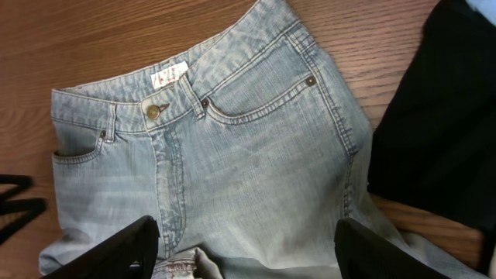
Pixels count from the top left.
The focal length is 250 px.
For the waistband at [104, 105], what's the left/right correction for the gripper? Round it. 19 centimeters to the left
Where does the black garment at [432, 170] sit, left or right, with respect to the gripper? right
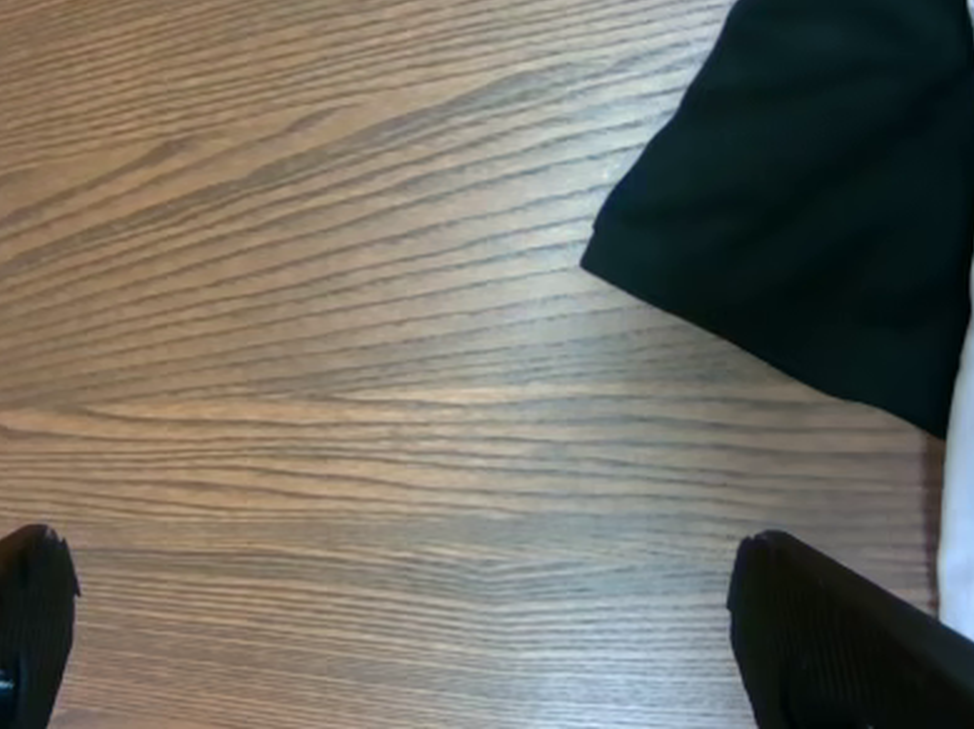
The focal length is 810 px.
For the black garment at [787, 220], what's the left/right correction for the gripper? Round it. 13 centimeters to the right
